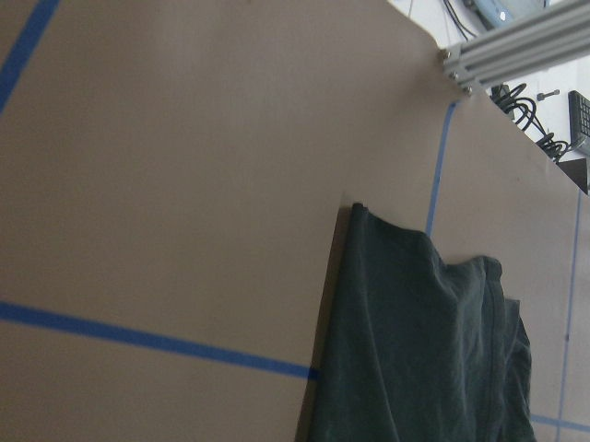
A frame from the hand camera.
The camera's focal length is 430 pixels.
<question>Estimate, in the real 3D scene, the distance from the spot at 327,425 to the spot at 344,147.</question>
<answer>Roughly 0.248 m.</answer>
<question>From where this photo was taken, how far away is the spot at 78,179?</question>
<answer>Roughly 0.263 m.</answer>
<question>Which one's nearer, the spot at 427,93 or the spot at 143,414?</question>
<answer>The spot at 143,414.</answer>
